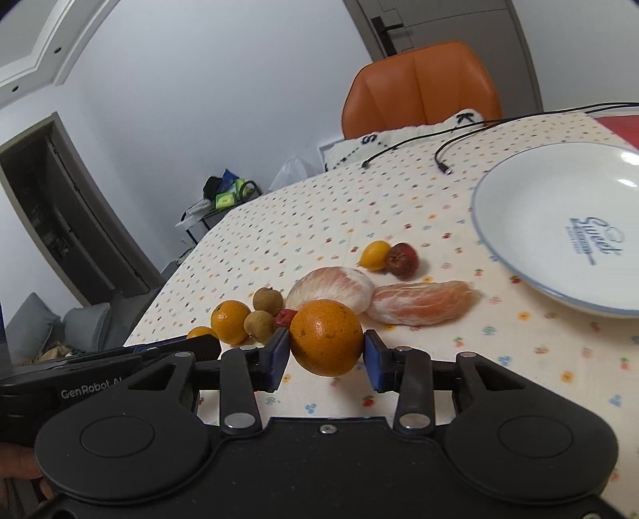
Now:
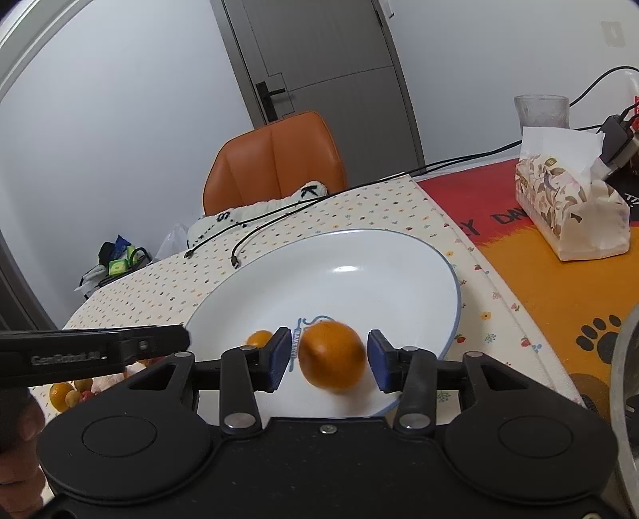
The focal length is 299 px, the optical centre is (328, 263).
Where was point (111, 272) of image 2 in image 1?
[218, 206]
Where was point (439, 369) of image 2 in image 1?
on the gripper
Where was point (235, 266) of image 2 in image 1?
[447, 171]
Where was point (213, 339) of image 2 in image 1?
[500, 231]
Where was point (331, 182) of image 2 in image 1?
[487, 111]
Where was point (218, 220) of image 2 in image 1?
[363, 142]
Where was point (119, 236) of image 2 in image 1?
[226, 171]
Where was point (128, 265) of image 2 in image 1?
[237, 198]
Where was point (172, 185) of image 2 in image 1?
[285, 117]
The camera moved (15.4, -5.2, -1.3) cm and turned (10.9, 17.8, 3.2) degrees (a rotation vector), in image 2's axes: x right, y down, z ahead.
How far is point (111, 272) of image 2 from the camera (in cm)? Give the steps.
Same point in image 1: (218, 206)
Lens distortion: too large to triangulate
Estimated depth: about 157.0 cm
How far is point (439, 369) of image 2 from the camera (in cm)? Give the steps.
Same point in image 1: it moves with the camera, so can't triangulate
Estimated depth: about 8.7 cm
